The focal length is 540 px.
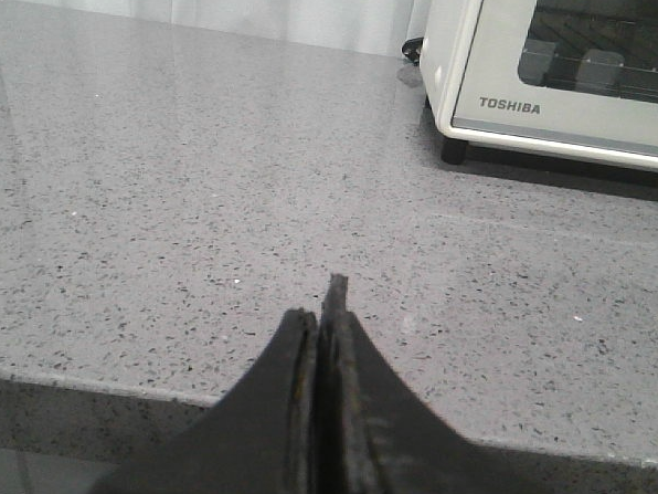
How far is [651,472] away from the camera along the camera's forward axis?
0.19m

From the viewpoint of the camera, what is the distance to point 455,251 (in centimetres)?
29.3

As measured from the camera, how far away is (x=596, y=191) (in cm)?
39.2

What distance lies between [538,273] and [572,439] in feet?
0.36

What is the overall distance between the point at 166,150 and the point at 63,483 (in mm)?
220

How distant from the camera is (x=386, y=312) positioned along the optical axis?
24.0cm

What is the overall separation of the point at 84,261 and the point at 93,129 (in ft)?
0.55

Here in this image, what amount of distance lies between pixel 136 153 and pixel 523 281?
9.77 inches

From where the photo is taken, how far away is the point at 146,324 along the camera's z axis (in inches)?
8.41

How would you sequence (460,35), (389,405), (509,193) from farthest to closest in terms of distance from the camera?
(509,193) → (460,35) → (389,405)

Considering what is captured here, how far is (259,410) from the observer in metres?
0.08

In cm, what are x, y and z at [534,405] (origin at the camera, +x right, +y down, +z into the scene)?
(7.6, 5.8, 20.4)

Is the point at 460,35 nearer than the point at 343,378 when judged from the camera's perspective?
No

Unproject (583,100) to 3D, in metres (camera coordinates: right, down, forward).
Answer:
(0.167, -0.097, 0.357)

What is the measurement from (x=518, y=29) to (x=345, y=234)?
0.578 feet

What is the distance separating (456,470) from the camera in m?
0.06

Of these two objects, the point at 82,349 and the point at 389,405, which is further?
the point at 82,349

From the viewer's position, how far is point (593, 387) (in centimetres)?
21.6

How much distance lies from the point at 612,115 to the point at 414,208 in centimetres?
15.2

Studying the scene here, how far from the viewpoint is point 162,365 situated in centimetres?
19.6

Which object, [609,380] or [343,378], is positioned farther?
[609,380]

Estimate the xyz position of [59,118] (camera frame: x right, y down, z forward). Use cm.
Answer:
(-19.2, -9.1, 38.4)

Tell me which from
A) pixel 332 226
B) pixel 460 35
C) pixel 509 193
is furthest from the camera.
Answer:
pixel 509 193
